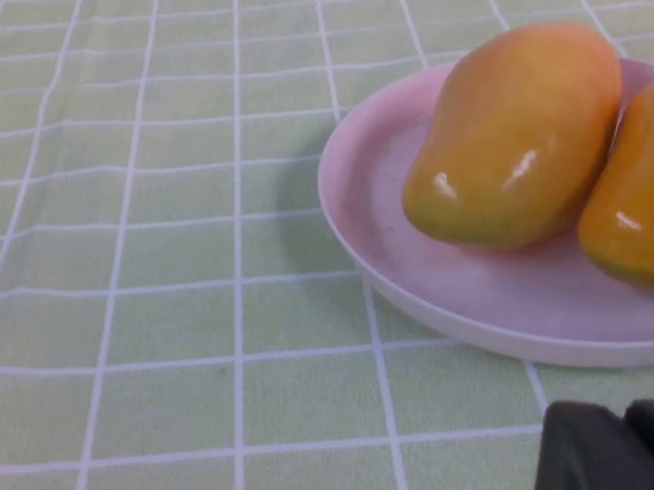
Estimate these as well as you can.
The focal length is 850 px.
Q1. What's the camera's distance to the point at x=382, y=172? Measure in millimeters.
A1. 360 millimeters.

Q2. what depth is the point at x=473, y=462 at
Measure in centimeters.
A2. 25.0 centimeters.

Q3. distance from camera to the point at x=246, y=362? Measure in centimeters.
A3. 28.5 centimeters.

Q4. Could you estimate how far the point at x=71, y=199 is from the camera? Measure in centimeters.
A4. 36.3 centimeters.

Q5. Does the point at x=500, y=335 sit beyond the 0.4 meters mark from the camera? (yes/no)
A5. No.

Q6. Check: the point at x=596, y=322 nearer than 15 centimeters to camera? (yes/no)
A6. No.

